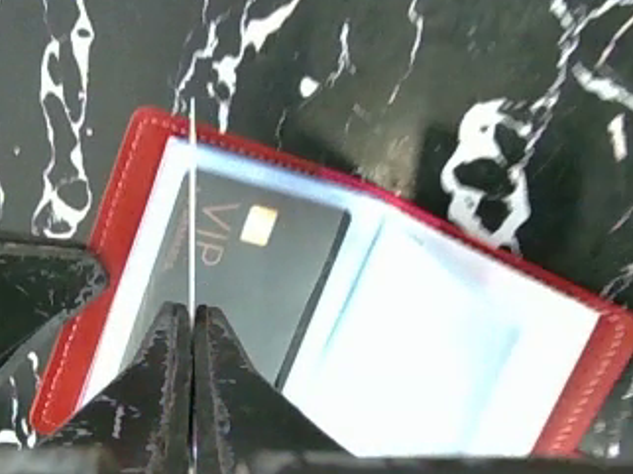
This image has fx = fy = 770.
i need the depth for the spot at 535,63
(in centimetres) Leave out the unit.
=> 22.1
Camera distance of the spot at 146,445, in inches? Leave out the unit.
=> 3.2
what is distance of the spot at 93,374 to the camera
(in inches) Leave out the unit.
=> 8.7
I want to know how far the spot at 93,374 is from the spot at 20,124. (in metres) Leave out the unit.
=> 0.129
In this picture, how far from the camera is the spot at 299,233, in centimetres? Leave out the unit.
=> 24.8
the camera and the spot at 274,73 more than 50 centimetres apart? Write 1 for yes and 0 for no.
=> 0
